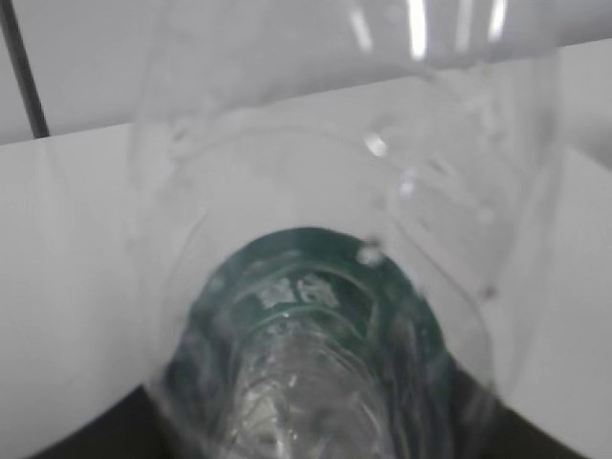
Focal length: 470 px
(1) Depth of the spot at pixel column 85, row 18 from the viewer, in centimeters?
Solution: 25.2cm
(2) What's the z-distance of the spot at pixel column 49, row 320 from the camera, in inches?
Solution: 7.1in
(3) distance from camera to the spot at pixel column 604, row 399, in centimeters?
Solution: 17.7cm
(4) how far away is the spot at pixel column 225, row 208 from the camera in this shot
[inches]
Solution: 9.7in
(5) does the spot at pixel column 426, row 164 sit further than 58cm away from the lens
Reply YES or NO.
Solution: NO
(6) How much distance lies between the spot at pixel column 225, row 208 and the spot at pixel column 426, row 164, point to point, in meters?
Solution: 0.132m
